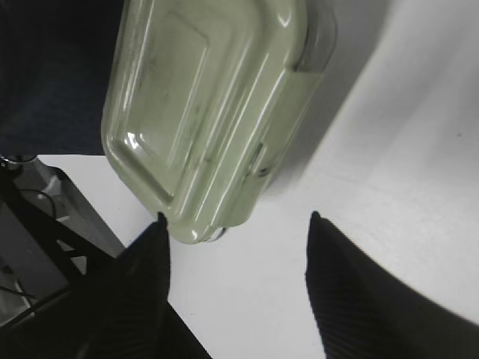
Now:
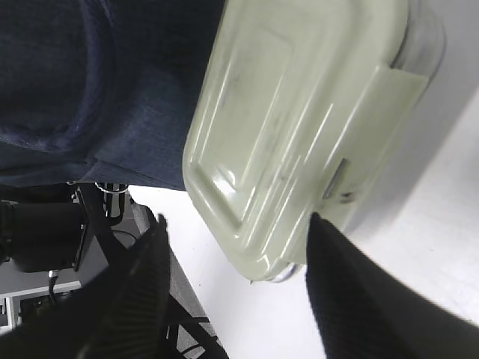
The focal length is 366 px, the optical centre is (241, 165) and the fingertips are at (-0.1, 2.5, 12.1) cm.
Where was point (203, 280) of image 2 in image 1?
[129, 233]
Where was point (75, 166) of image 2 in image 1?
out of view
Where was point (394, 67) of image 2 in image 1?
[297, 70]
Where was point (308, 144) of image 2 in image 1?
[229, 133]
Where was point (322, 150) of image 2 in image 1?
[242, 138]
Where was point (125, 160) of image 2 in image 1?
[32, 132]
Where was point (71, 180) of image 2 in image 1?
out of view
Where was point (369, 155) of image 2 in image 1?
[279, 137]
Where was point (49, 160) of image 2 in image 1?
out of view
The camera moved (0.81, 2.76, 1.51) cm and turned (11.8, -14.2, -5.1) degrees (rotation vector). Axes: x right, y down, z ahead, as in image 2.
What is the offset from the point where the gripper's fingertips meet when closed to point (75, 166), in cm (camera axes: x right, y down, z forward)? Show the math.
Same point in image 1: out of view, so can't triangulate
Depth ~ 27.6 cm
Right of the camera = (x - centre x) * depth / focal length = (75 - 241) * 27.6 / 366 = -12.5 cm
Down from the camera = (y - centre y) * depth / focal length = (166 - 165) * 27.6 / 366 = 0.1 cm
From the fingertips = (right, down, depth) - fingertips = (-12.5, 0.1, 27.6) - (-0.1, 2.5, 12.1) = (-12.4, -2.4, 15.5) cm
Between the fingers? no
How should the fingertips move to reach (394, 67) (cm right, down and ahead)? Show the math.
Same point in image 1: (297, 70)
Lens distortion: small
Without the rotation = (297, 70) rotated by (-11.8, 14.2, 5.1) degrees = (398, 153)
Disparity in y = 153 - 67 = 86 px
Pixels from centre = 153 - 165 = -12 px
Depth = (focal length * move down - pixels from centre * move ahead) / disparity = (366 * 2.76 - (-12) * 1.51) / 86 = (1010.16 - (-18.12)) / 86 = 1028.28 / 86 = 12.0 cm
Right of the camera = (x - centre x) * depth / focal length = (394 - 241) * 12.0 / 366 = 5.0 cm
Down from the camera = (y - centre y) * depth / focal length = (67 - 165) * 12.0 / 366 = -3.2 cm
From the fingertips = (right, down, depth) - fingertips = (5.0, -3.2, 12.0) - (-0.1, 2.5, 12.1) = (5.1, -5.7, -0.1) cm
Between the fingers? no
